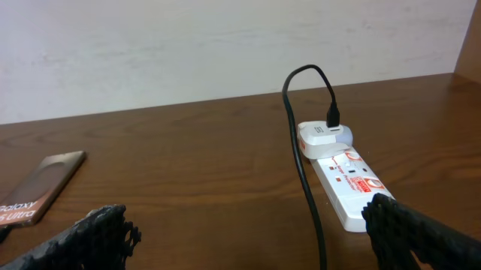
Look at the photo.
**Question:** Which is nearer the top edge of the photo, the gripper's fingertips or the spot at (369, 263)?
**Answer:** the gripper's fingertips

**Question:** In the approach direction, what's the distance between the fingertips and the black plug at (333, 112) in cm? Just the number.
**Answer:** 24.3

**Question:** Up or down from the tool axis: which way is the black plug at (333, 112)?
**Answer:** down

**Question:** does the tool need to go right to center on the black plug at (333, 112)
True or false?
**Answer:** true

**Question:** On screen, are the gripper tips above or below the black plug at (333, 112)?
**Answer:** below

